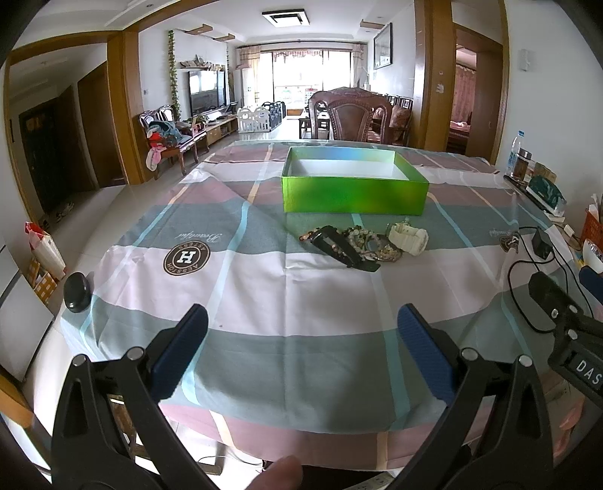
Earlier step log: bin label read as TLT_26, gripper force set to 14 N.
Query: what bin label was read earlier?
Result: The bin label was TLT_26.
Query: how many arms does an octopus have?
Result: Eight arms
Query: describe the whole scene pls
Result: Two dark gripper arms reach over a table covered with a striped, checked cloth, where an open green box sits behind a few watch-like items. Cables, a bottle and other clutter are along the right side. Behind the table are wooden chairs, a TV and a bright window.
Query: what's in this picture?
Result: A robot's view of a table with a striped cloth, an open green box and a small cluster of watch-like items, with a living room behind it.
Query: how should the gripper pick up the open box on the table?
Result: Gently pinch one side wall
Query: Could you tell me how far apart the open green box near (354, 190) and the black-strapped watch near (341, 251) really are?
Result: 13.4 cm
